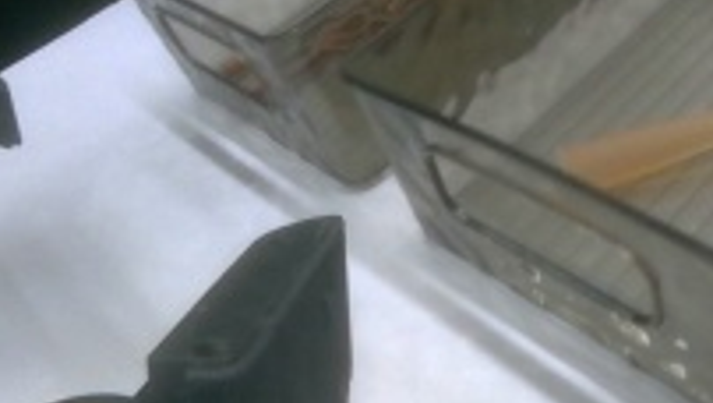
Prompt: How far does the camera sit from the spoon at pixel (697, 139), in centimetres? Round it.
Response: Its depth is about 25 centimetres.

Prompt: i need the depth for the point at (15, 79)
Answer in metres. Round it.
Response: It's about 0.50 metres away.

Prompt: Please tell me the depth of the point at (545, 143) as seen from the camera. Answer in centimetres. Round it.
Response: Roughly 30 centimetres.

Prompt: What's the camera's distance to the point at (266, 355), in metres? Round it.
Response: Approximately 0.07 metres.

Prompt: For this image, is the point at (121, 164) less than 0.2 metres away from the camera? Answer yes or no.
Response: no

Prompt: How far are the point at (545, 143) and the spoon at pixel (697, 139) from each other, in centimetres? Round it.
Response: Roughly 6 centimetres in a straight line.

